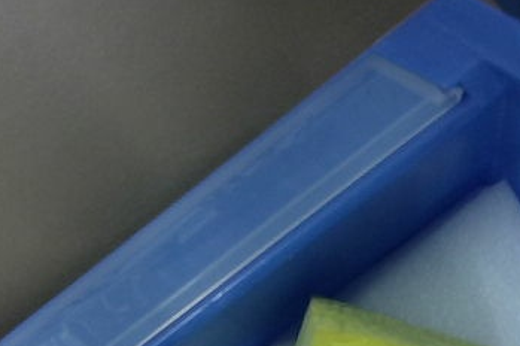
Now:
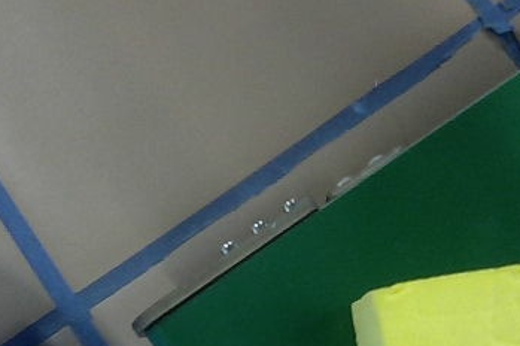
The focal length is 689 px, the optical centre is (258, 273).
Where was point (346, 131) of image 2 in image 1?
out of view
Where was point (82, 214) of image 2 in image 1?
out of view
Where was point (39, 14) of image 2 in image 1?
out of view
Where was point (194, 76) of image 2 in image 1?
out of view
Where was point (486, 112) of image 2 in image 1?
out of view
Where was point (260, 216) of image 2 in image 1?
out of view
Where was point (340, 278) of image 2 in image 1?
out of view
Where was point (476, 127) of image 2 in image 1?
out of view
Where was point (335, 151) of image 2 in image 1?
out of view
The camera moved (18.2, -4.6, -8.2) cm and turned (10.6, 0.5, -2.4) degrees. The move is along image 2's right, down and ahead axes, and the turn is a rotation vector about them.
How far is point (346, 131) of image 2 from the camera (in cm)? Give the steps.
Same point in image 1: out of view, so can't triangulate
Depth by eye ≈ 32.2 cm
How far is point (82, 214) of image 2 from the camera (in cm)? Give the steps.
Same point in image 1: out of view, so can't triangulate
Depth by eye ≈ 32.5 cm
